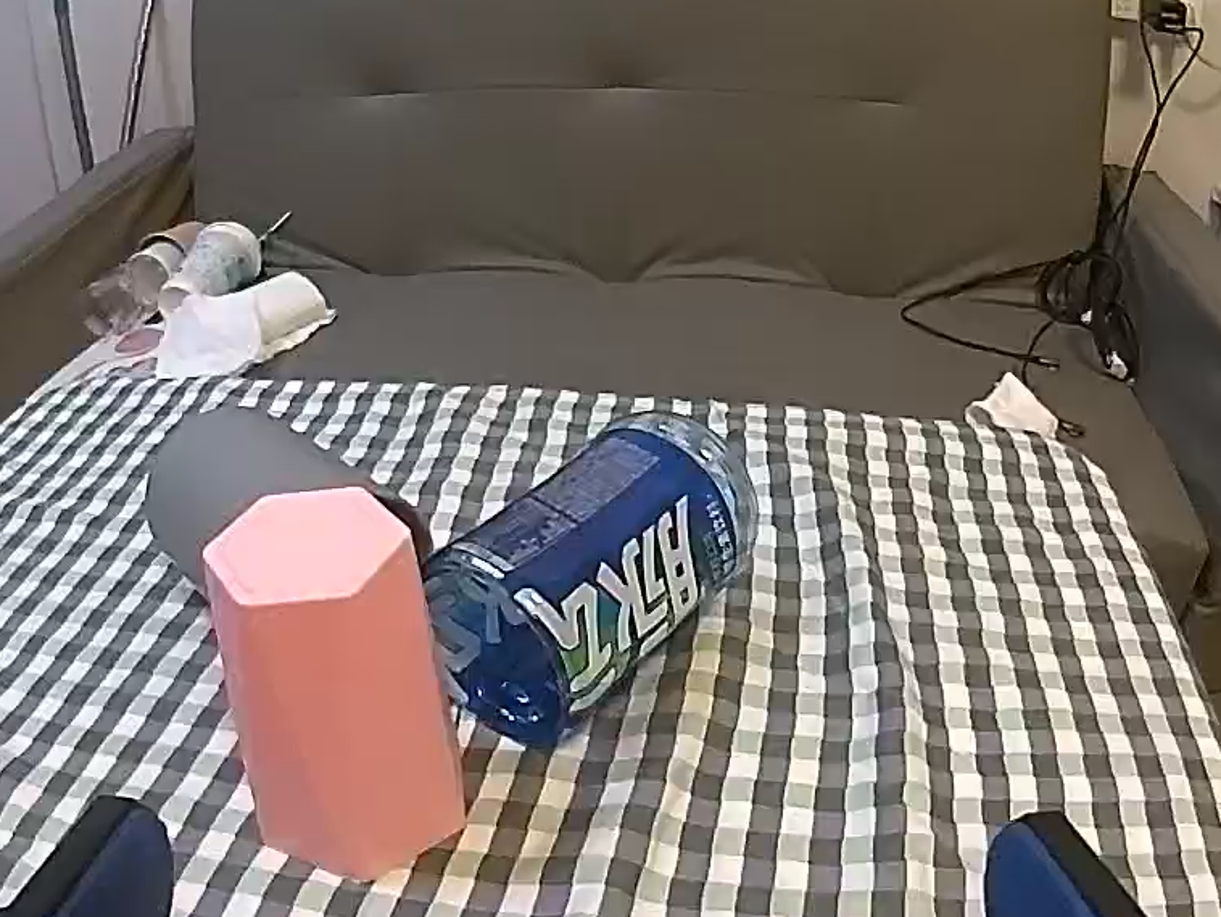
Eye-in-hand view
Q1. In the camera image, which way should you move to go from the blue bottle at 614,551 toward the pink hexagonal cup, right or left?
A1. left

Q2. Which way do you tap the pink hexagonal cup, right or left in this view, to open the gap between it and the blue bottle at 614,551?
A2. left

